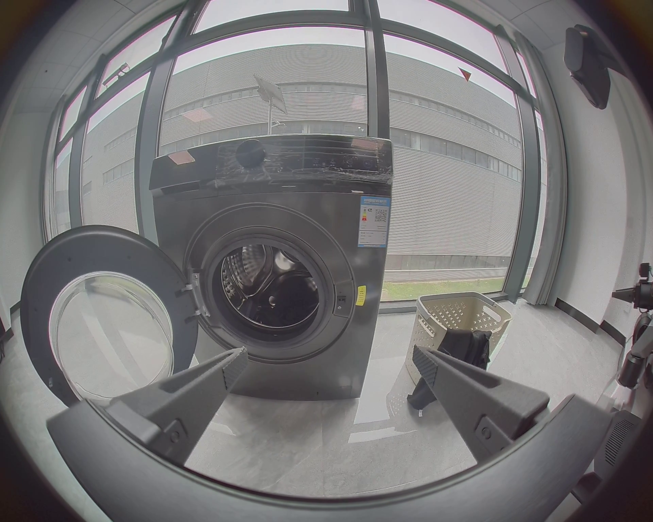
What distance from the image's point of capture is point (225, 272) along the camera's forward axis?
47.9 centimetres

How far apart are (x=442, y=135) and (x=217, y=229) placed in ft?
4.380

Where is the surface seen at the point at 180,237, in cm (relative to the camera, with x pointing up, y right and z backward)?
(5.8, -35.7, -35.7)

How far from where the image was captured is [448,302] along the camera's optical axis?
2.266 feet

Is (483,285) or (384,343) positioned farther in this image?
(483,285)

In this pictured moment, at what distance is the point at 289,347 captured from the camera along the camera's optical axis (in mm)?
469

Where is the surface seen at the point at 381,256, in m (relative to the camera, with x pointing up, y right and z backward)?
(0.010, 0.127, -0.393)

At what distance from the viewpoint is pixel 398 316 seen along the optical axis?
43.51 inches

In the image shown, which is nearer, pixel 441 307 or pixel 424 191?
pixel 441 307

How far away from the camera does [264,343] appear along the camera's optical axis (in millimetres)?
465

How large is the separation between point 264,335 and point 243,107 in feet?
3.981

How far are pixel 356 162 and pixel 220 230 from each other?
0.330 metres

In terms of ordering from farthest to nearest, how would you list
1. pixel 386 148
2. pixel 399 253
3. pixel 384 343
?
pixel 399 253 → pixel 384 343 → pixel 386 148

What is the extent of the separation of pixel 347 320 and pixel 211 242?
1.276ft

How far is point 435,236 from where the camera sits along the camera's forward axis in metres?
1.073

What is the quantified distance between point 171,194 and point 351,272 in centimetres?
47.1

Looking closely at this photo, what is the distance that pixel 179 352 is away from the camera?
34.3 cm

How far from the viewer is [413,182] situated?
3.161ft

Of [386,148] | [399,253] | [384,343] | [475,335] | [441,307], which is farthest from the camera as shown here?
[399,253]

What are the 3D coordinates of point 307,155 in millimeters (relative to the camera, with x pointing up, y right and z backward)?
(209, -36, -317)

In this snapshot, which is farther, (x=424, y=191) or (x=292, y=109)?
(x=424, y=191)

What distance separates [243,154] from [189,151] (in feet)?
0.478

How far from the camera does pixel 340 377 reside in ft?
1.688
